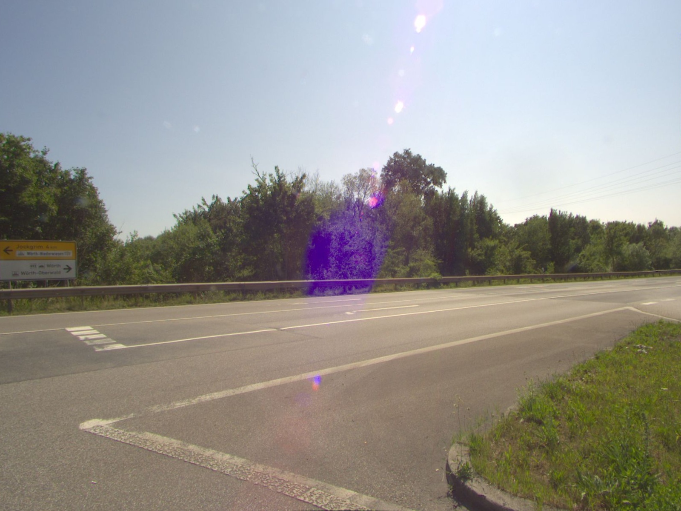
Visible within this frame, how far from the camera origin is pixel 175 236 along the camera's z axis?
140 ft

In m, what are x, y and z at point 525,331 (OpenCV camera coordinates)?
(4.30, 1.70, 9.66)

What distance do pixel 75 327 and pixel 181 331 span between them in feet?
9.07

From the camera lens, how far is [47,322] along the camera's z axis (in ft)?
36.1

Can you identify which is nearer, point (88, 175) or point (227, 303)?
point (227, 303)

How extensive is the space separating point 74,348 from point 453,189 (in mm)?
49573

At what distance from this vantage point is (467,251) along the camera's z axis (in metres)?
49.5

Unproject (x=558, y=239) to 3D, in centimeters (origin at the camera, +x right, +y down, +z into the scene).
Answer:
(3488, -247, 6674)

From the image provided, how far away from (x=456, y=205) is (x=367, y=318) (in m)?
42.9

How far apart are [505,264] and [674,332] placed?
46824mm

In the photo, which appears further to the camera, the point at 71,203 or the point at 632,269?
the point at 632,269

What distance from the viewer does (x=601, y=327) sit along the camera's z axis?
33.8 feet

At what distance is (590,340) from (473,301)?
9.84m

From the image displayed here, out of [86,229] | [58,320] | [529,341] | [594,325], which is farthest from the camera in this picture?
[86,229]

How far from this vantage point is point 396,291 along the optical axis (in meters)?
23.9

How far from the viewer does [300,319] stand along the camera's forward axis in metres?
11.9

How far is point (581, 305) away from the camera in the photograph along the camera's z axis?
16.4 metres

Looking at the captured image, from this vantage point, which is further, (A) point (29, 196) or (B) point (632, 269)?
(B) point (632, 269)

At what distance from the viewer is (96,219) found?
2158cm

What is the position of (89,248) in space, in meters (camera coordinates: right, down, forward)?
(-12.49, -0.31, 20.86)

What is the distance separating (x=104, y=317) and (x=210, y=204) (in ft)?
140

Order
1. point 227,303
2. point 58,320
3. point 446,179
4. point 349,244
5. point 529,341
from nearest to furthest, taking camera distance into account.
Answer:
point 529,341
point 58,320
point 227,303
point 349,244
point 446,179

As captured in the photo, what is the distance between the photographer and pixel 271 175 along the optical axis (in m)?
22.3
